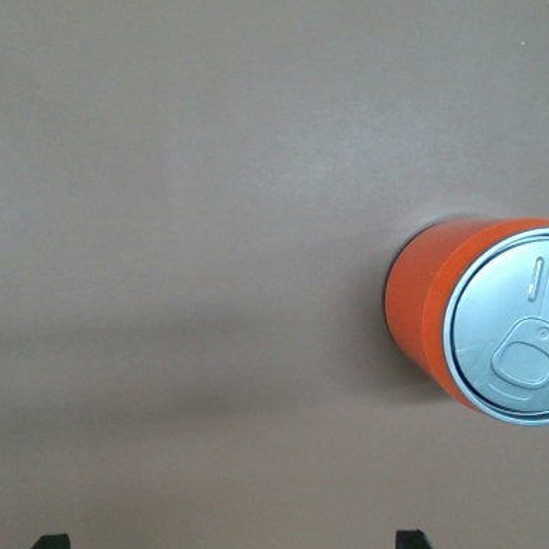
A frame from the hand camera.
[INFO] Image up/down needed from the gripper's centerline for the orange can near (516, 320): up
